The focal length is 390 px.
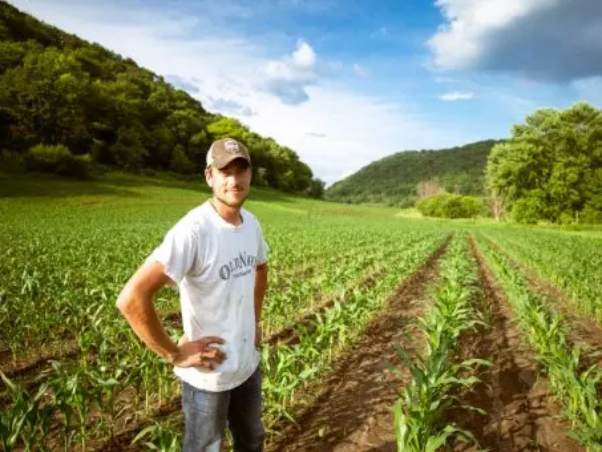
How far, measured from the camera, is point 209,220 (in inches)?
84.0

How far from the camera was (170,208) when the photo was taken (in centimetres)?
3841

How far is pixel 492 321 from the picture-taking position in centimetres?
823

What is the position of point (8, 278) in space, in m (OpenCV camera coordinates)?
(-6.70, 1.21, 9.09)

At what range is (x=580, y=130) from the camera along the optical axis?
50.9 metres

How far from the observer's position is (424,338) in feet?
24.1

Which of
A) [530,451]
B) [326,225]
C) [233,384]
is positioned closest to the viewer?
[233,384]

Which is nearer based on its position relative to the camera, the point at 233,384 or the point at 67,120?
the point at 233,384

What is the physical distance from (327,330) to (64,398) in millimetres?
3355

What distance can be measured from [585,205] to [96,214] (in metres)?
50.9

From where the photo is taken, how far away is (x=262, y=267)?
9.18ft

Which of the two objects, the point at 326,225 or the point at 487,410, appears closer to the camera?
the point at 487,410

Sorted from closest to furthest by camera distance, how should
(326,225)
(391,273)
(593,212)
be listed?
(391,273), (326,225), (593,212)

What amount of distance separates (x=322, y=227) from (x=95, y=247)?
1968 cm

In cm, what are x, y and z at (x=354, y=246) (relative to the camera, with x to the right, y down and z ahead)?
(281, 109, 2054)

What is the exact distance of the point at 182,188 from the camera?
51492mm

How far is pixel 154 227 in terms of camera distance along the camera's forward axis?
25.8m

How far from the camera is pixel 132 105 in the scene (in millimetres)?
65614

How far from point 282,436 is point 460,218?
247 feet

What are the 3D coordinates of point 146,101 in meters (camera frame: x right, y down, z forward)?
(-28.62, -23.06, 73.13)

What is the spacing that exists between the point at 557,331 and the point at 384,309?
14.2 feet

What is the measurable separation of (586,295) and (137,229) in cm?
2290
